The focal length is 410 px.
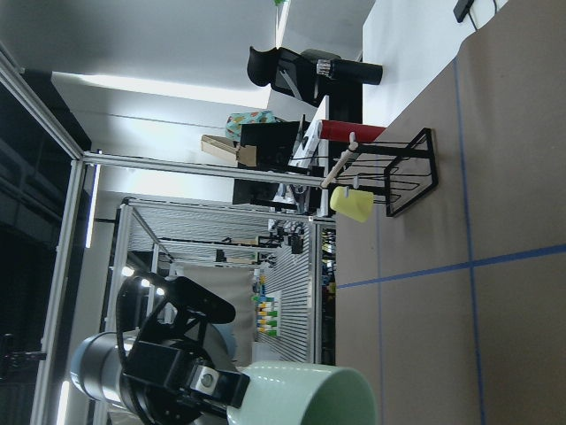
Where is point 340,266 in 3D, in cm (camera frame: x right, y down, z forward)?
(20.2, 19.3, 143.0)

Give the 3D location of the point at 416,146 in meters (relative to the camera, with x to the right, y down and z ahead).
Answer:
(0.298, -0.145, 0.916)

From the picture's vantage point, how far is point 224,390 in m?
0.341

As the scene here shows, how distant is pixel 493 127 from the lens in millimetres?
654

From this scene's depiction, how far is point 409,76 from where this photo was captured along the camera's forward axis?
1219mm

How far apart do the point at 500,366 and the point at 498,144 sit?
336mm

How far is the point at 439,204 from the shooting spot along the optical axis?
2.644 feet

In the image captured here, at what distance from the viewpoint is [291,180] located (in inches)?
59.18

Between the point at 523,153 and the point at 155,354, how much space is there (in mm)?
551

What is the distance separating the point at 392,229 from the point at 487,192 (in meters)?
0.371

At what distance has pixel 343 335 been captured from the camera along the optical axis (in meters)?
1.342

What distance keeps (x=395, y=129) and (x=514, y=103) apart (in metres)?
0.434

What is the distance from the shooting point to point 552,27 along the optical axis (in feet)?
1.793

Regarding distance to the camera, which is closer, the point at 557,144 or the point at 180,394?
the point at 180,394

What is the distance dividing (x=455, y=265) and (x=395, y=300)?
262 mm

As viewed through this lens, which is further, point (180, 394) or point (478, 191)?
point (478, 191)

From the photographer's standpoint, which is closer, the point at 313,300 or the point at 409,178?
the point at 409,178

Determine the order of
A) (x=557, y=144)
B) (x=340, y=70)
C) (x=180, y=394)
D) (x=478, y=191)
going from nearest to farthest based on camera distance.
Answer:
(x=180, y=394) < (x=557, y=144) < (x=478, y=191) < (x=340, y=70)

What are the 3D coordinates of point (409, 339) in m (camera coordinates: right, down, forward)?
(0.275, 0.279, 0.884)

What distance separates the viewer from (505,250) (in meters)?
0.608

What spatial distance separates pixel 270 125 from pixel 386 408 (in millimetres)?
1569

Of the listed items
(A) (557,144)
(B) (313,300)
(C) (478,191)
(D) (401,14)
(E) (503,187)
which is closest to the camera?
(A) (557,144)

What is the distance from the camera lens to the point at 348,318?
4.274ft
